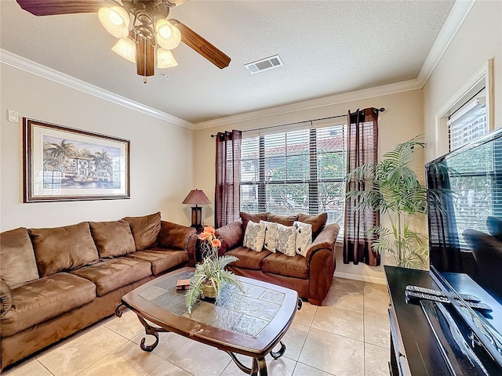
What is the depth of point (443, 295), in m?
1.166
